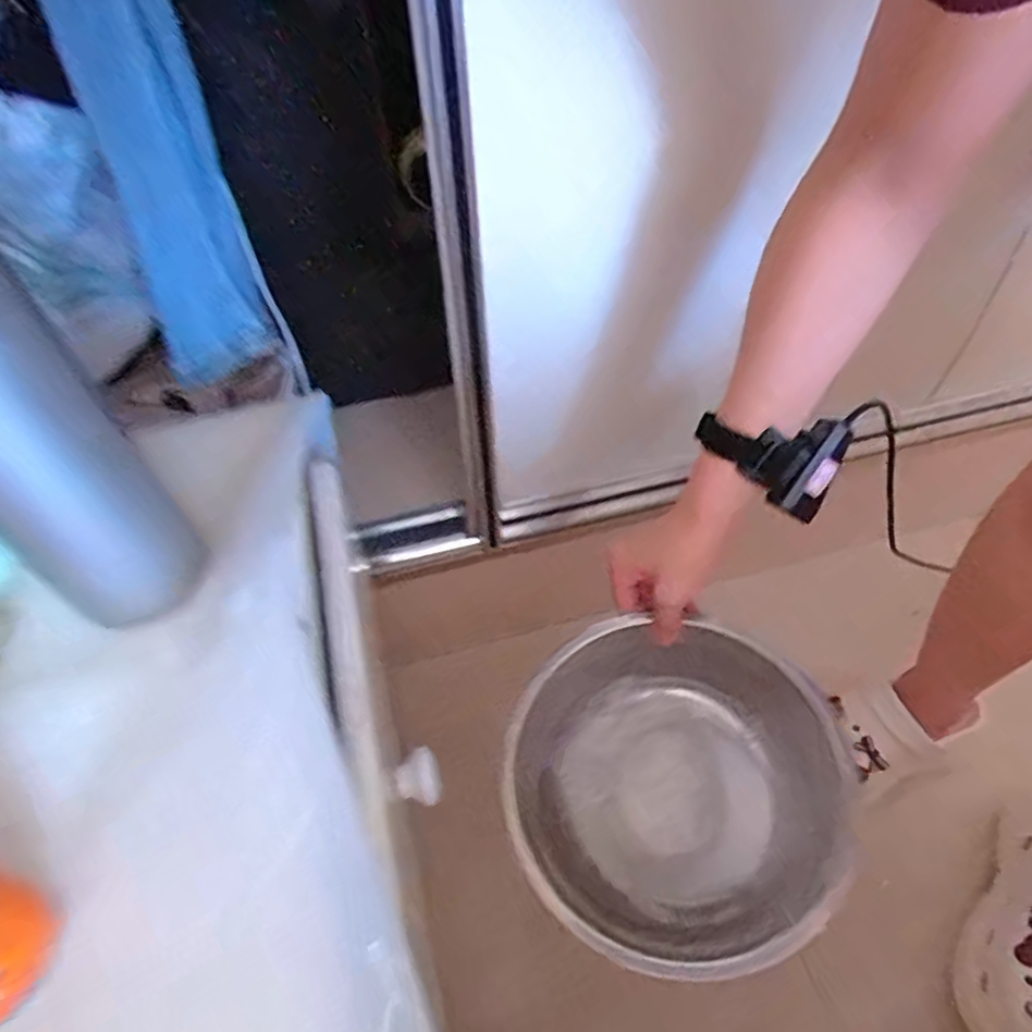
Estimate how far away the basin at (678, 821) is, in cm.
47.8
